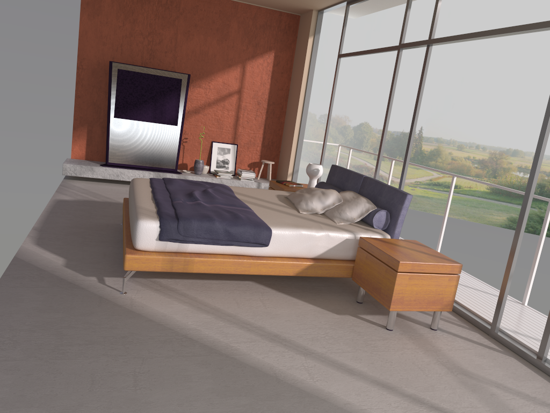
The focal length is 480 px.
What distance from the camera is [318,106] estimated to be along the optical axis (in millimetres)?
25106

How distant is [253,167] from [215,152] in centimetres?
77

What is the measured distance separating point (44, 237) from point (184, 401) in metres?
2.84

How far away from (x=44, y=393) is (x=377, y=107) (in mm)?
23335

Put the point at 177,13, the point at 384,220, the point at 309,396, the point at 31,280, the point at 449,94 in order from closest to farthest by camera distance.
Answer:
1. the point at 309,396
2. the point at 31,280
3. the point at 384,220
4. the point at 177,13
5. the point at 449,94

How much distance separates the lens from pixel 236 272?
12.5ft

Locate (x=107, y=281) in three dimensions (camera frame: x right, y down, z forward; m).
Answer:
(-1.32, 0.59, 3.74)

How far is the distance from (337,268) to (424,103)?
2097cm

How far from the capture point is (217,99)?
811cm

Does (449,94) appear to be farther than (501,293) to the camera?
Yes

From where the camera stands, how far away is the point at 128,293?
359 centimetres

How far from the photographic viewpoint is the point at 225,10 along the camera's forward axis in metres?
7.82

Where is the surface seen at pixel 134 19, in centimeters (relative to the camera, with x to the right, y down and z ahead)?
(-219, -292, 744)

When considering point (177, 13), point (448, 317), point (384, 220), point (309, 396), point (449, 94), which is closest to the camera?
point (309, 396)

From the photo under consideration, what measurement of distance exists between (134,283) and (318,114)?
22325mm

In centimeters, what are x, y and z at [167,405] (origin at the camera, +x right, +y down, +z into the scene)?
(-53, 98, 236)

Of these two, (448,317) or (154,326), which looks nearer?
(154,326)

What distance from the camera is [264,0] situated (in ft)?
24.8

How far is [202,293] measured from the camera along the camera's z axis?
378cm

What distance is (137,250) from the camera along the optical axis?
362 cm

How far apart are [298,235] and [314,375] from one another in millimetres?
1356

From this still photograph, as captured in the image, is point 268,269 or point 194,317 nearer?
point 194,317

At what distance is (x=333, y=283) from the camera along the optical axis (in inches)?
176
